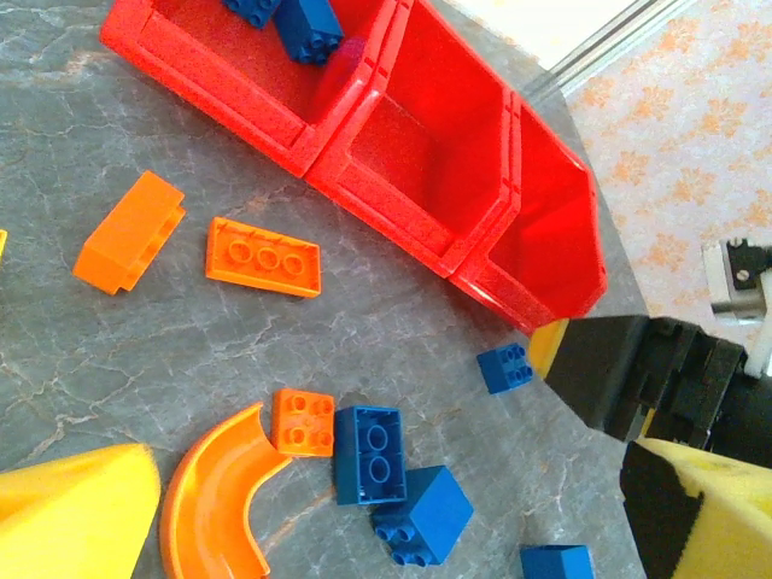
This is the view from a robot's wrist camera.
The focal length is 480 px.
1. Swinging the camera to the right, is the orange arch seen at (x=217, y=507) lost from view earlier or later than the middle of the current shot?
earlier
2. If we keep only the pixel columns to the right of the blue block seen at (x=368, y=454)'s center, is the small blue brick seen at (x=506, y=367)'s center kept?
yes
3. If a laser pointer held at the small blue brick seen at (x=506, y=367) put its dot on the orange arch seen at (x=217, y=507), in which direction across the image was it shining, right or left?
left
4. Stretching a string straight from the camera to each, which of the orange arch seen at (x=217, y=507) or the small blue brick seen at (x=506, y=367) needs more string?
the small blue brick
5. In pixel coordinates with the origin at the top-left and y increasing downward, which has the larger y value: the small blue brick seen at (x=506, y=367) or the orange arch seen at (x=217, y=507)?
the orange arch
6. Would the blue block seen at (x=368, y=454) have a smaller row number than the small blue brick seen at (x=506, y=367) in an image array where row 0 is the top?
no
